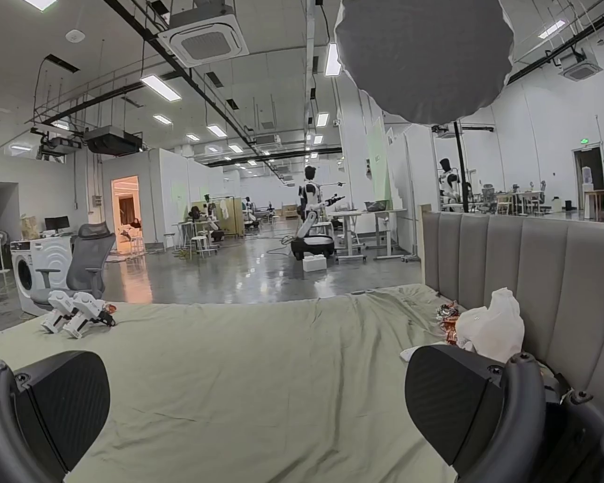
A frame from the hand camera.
lens-to-spot at pixel x=319, y=57 distance: 5.72 metres
the spot at pixel x=319, y=211 to the spot at pixel x=198, y=310 dist: 3.35 metres
camera depth of the spot at pixel x=120, y=205: 6.39 metres
the spot at pixel x=298, y=73 distance from viewpoint: 6.42 metres
the spot at pixel x=319, y=211 depth: 4.33 metres
the spot at pixel x=174, y=10 distance from viewpoint: 3.53 metres
camera depth of the spot at pixel x=234, y=281: 3.58 metres
measured depth of the spot at pixel x=198, y=310: 1.17 metres
